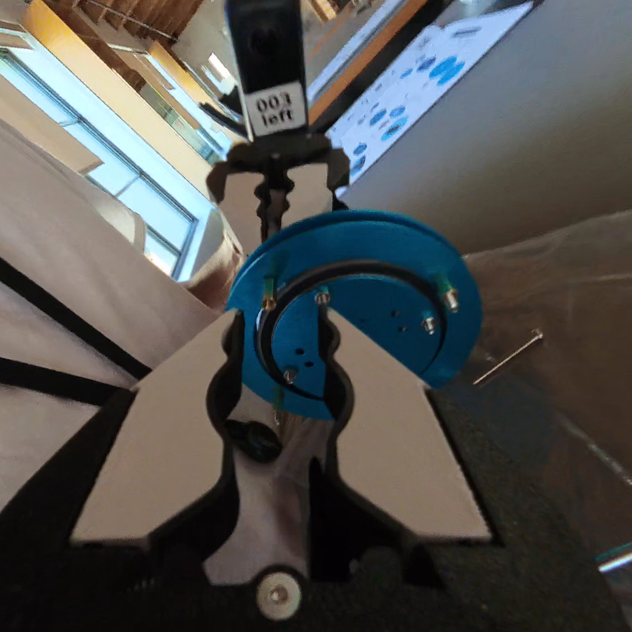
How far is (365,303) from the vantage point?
16.1 cm

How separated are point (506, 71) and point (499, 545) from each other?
18.42 inches

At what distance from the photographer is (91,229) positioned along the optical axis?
0.926 feet

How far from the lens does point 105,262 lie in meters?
0.274

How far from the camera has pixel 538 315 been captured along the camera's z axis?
205 mm

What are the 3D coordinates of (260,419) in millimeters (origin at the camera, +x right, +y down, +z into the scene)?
(-45, 84, 293)

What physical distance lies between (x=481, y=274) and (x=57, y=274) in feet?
0.882

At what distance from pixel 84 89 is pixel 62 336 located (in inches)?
211.34

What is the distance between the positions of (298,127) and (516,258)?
0.173 m

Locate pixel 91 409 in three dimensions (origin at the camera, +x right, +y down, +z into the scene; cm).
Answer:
(-13.2, 5.6, 21.0)

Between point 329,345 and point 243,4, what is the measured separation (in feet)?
0.717

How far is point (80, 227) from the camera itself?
27.4 cm

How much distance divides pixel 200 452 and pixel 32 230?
25.0 centimetres

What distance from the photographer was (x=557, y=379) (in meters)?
0.177

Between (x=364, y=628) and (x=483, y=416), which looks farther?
(x=483, y=416)

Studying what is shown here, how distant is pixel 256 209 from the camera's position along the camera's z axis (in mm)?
210

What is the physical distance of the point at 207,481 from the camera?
2.64 inches

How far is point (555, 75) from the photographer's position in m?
0.346

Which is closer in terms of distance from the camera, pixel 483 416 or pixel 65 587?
pixel 65 587

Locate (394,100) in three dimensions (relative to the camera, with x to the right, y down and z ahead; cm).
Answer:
(10.8, -30.7, 60.4)
